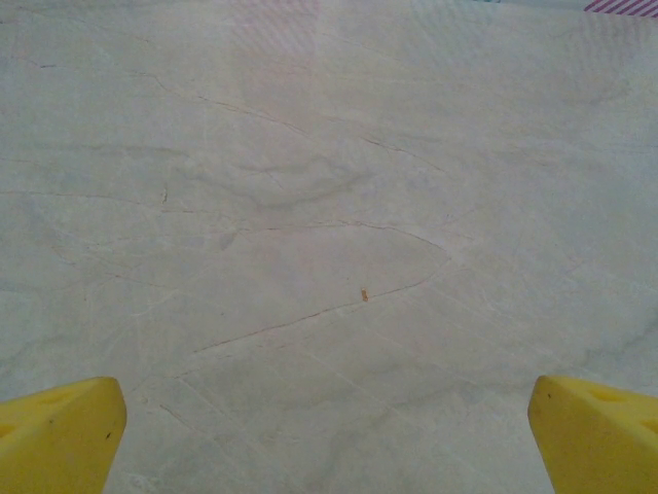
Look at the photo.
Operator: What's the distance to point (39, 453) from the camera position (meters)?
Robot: 0.067 m, roughly.
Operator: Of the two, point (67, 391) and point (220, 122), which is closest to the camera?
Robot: The nearer one is point (67, 391).
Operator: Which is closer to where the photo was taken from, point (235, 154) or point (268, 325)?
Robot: I'd say point (268, 325).
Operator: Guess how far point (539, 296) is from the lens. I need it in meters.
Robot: It's about 0.179 m away.
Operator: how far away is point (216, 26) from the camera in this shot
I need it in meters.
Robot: 0.295 m or so.
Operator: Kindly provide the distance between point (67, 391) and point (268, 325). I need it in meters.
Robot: Approximately 0.082 m.
